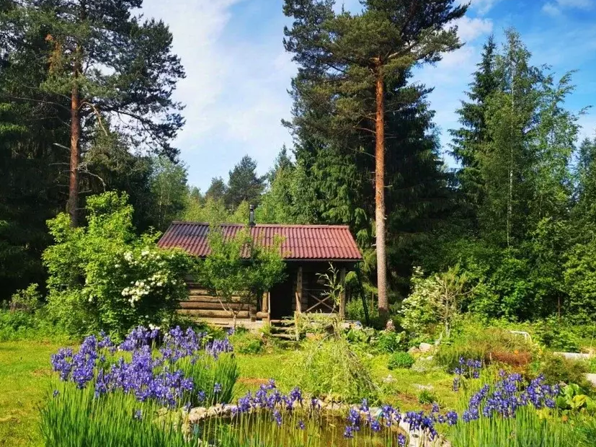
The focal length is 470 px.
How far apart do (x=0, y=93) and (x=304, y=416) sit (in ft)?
64.1

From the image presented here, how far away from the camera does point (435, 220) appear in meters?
25.0

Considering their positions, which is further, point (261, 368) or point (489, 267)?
point (489, 267)

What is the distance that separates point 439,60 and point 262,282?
11.0m

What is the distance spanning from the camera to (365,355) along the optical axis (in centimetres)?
814

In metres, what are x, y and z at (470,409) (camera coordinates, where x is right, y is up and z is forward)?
(1.50, -1.61, 4.12)

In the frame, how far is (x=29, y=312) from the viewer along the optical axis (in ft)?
49.2

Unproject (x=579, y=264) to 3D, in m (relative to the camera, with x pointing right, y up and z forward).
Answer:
(11.43, -1.70, 19.65)

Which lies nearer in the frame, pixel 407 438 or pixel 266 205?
pixel 407 438

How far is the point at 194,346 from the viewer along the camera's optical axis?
5.82m

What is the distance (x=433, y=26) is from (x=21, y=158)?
17.5 meters

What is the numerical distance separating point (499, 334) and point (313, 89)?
39.8 ft

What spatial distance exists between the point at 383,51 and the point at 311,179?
9683 millimetres

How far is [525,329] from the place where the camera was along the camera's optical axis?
513 inches

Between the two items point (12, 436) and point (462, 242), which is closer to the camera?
point (12, 436)

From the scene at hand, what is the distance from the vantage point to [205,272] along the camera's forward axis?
1321 cm

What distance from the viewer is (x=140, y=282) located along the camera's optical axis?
1175 cm

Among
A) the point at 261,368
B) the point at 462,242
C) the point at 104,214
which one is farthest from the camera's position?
the point at 462,242

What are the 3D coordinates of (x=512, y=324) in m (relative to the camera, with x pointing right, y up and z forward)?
(6.38, -3.01, 14.32)

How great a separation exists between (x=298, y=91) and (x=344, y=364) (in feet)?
62.6

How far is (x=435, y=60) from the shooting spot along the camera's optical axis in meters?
18.0

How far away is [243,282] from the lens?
516 inches

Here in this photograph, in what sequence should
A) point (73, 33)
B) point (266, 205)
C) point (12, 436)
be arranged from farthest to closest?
point (266, 205) > point (73, 33) > point (12, 436)
